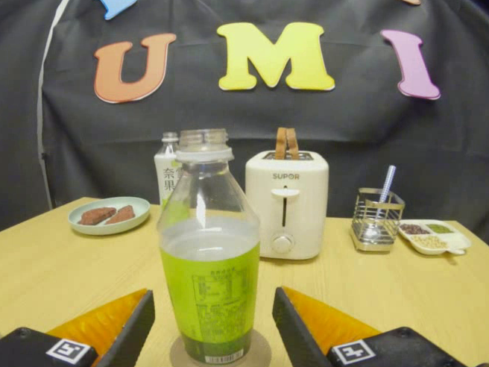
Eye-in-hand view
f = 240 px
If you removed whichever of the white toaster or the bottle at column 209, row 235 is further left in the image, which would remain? the white toaster
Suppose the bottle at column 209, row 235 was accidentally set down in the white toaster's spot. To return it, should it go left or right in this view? left
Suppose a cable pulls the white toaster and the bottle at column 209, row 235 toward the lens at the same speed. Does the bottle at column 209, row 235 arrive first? yes
